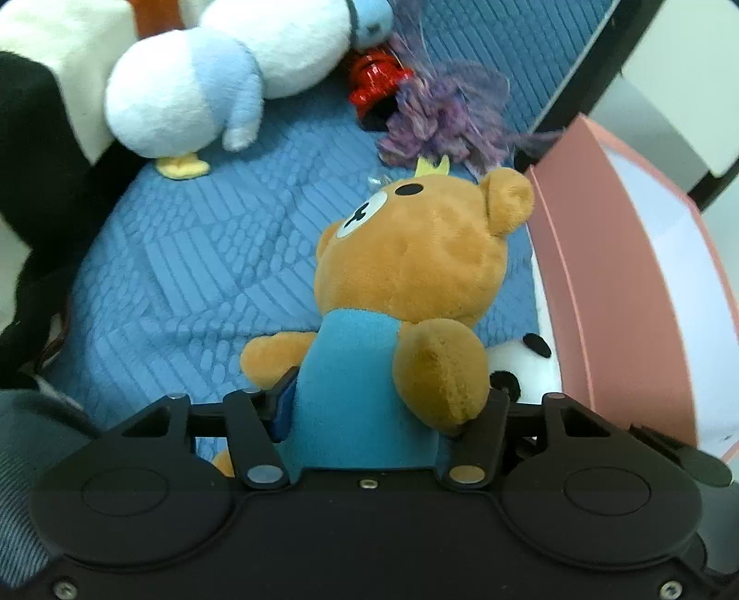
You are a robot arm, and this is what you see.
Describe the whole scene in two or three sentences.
A black gripper is around a brown plush bear with a blue body and a small yellow crown. Behind it, a white and light blue plush toy, a shiny red object and a ruffled purple decoration rest on blue quilted fabric. A pink open container with a pale inside stands on the right.

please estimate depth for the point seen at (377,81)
27.4cm

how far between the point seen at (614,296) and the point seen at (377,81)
26.3cm

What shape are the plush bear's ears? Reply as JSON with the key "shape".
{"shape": "round"}

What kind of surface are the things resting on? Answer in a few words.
Blue quilted fabric

